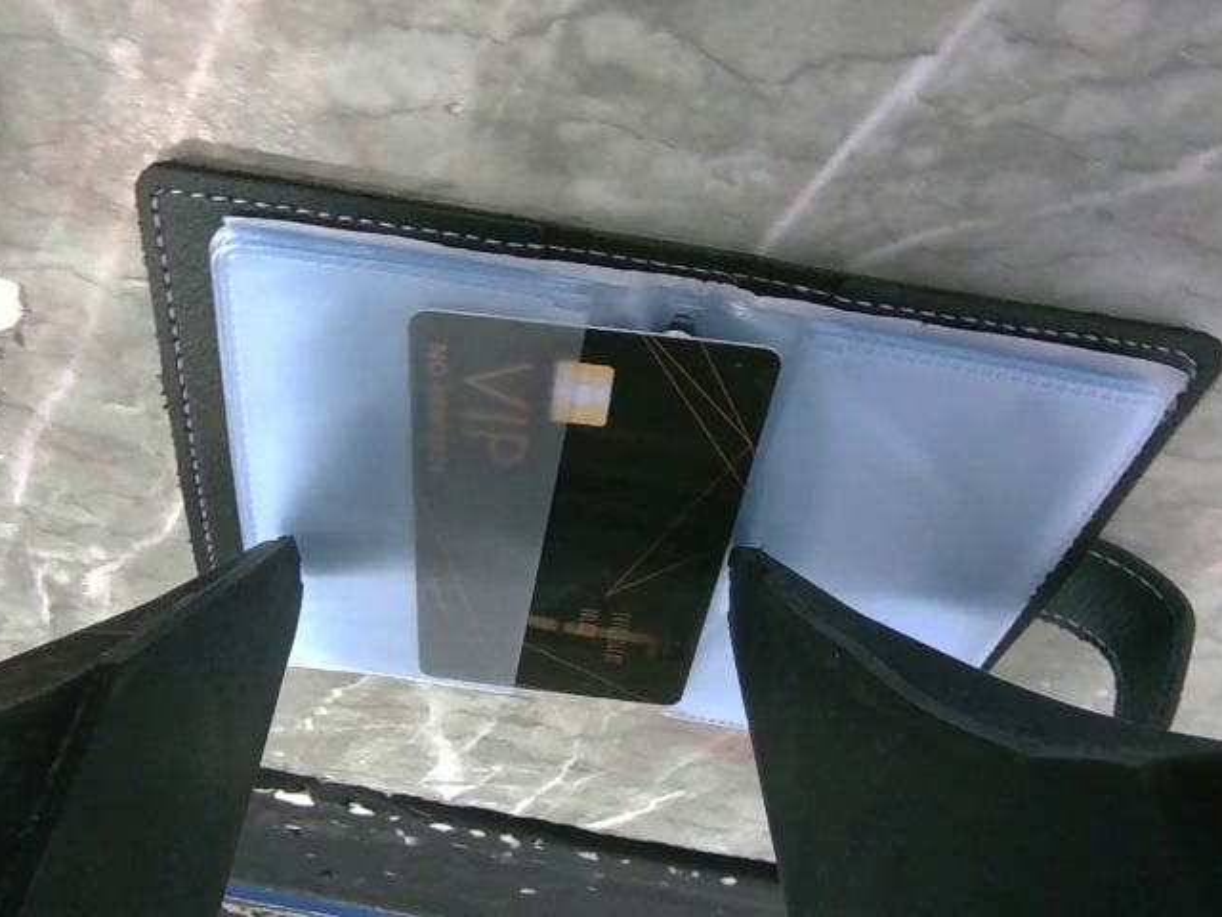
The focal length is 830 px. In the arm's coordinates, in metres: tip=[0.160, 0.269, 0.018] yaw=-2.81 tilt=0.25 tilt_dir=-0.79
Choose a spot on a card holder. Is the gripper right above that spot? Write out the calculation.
Card holder: at (972, 415)
Going straight down, the gripper lands at: (509, 555)
Gap right in the picture ≈ 0.072 m
Gap up in the picture ≈ 0.032 m
Picture right, in the arm's axes = (cos(yaw), sin(yaw)) = (cos(-2.81), sin(-2.81)) = (-0.946, -0.326)
Picture up, in the arm's axes = (-sin(yaw), cos(yaw)) = (0.326, -0.946)
Move = gap right · picture right + gap up · picture up = 0.072 · (-0.946, -0.326) + 0.032 · (0.326, -0.946) = (-0.058, -0.054) m
New position = tip + move = (0.160, 0.269) + (-0.058, -0.054) = (0.102, 0.215) m
Distance to move = √((-0.058)² + (-0.054)²) = 0.079 m
Lined up (within 0.02 m)? 0.079 ≥ 0.02, so no
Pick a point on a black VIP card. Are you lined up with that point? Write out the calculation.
Black VIP card: at (583, 425)
Going straight down, the gripper lands at: (509, 555)
Gap right in the picture ≈ 0.012 m
Gap up in the picture ≈ 0.029 m
Picture right, in the arm's axes = (cos(yaw), sin(yaw)) = (cos(-2.81), sin(-2.81)) = (-0.946, -0.326)
Picture up, in the arm's axes = (-sin(yaw), cos(yaw)) = (0.326, -0.946)
Move = gap right · picture right + gap up · picture up = 0.012 · (-0.946, -0.326) + 0.029 · (0.326, -0.946) = (-0.002, -0.031) m
New position = tip + move = (0.160, 0.269) + (-0.002, -0.031) = (0.158, 0.238) m
Distance to move = √((-0.002)² + (-0.031)²) = 0.031 m
Lined up (within 0.02 m)? 0.031 ≥ 0.02, so no
